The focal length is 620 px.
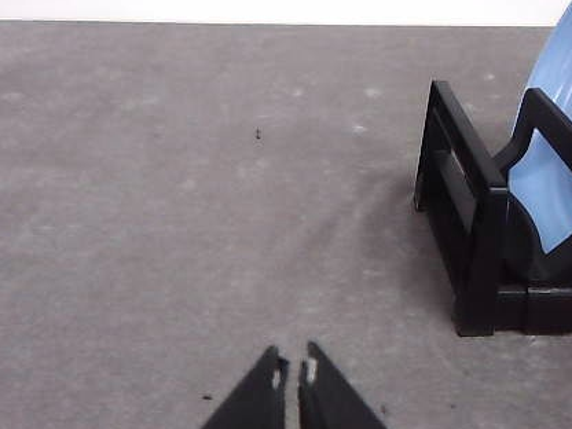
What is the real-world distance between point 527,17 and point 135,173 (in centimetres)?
49.6

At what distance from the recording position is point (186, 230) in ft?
1.190

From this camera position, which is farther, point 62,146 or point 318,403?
point 62,146

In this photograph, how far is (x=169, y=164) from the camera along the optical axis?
0.430 m

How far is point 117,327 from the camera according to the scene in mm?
295

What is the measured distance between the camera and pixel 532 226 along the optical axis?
1.038ft

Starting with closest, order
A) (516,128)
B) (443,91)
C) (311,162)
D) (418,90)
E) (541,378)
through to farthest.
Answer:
(541,378) < (443,91) < (516,128) < (311,162) < (418,90)

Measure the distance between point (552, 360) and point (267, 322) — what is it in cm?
12.9

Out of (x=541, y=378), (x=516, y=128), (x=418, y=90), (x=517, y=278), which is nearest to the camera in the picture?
(x=541, y=378)

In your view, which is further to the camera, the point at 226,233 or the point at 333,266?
the point at 226,233

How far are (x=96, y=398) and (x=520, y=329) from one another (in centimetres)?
19.2

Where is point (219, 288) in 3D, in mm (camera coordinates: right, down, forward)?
(-34, 38, 319)

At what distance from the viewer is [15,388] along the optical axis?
26.5 cm

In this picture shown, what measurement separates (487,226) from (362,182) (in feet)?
0.506

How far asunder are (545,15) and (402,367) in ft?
1.832

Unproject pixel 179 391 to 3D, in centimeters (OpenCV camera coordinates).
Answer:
(-4.5, 7.4, 26.3)

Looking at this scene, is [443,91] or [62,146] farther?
[62,146]

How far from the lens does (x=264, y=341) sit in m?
0.288

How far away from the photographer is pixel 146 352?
0.282 meters

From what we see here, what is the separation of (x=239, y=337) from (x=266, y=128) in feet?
0.736

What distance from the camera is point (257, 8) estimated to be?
27.29 inches

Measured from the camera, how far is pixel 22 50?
622mm

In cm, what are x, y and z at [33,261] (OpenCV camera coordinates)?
(-13.5, 2.6, 33.8)
